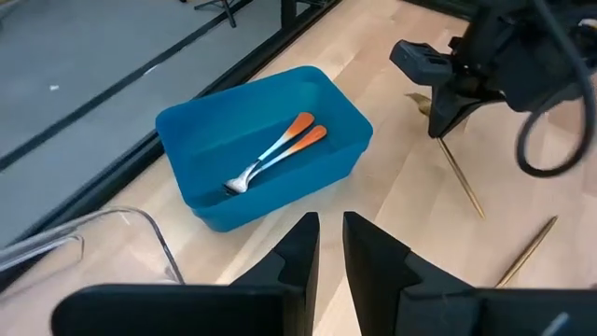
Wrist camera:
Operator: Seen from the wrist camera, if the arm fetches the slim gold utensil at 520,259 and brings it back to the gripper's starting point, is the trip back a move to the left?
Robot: Yes
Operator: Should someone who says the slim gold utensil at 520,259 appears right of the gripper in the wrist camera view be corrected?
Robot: No
